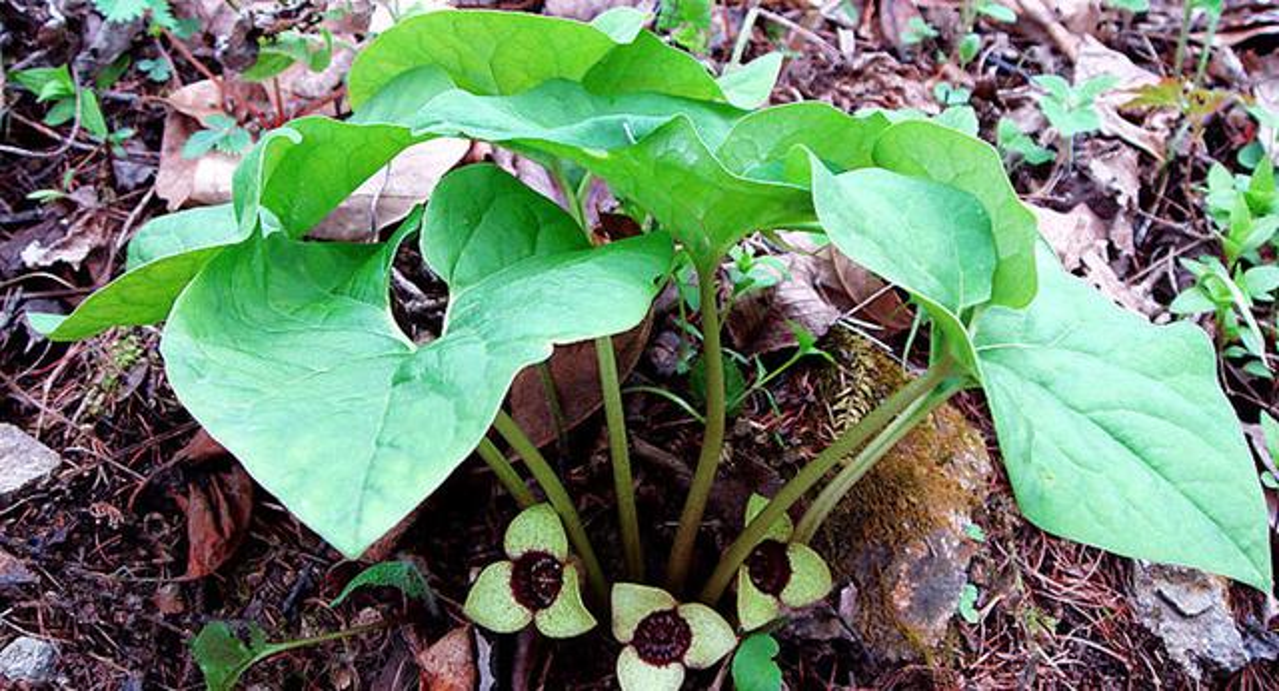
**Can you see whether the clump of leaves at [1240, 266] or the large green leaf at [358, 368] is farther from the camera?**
The clump of leaves.

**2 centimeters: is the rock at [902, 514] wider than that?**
Yes.

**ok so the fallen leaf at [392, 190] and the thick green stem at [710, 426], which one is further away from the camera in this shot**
The fallen leaf.

